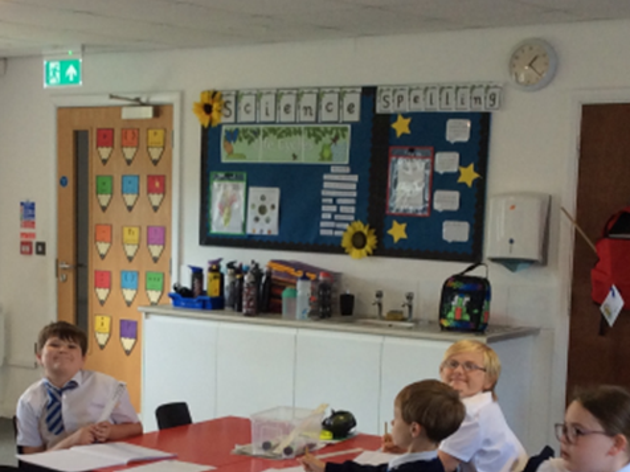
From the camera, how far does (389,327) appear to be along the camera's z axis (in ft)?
23.2

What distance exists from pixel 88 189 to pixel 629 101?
3.83 m

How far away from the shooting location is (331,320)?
741 cm

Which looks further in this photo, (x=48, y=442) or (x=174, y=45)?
(x=174, y=45)

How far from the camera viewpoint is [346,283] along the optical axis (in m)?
7.74

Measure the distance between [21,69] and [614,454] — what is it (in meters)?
6.79

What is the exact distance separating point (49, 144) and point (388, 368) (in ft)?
11.1

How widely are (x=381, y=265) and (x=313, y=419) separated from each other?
281 cm

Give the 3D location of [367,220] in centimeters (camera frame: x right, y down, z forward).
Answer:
(31, -9, 765)

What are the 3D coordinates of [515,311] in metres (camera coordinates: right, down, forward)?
(1.11, 0.43, 7.12)

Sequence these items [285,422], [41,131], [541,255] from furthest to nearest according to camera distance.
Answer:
[41,131], [541,255], [285,422]

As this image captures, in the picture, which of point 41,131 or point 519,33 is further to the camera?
point 41,131

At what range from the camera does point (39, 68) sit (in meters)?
9.00

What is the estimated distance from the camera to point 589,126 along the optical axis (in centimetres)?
694

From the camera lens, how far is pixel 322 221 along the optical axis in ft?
25.6

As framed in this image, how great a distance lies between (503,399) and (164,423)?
2.27 m

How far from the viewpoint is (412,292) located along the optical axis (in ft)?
24.5

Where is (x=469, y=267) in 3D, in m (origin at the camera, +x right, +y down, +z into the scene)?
(0.86, 0.19, 7.18)

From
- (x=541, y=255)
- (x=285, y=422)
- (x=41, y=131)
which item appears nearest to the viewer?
(x=285, y=422)

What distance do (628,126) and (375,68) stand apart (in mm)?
1538

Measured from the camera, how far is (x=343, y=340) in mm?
7139

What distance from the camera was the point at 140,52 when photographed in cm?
846

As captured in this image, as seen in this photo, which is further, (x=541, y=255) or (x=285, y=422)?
(x=541, y=255)
